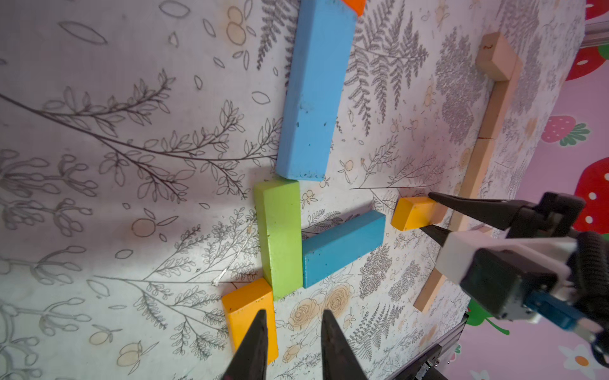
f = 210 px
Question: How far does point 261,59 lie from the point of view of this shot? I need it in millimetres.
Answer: ~105 mm

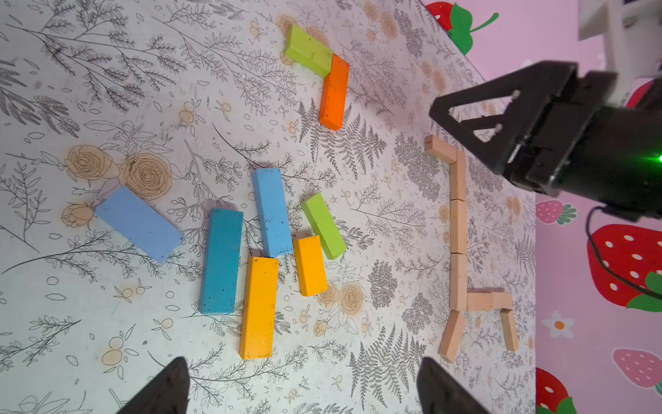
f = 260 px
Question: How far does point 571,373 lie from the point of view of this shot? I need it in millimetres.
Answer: ~640 mm

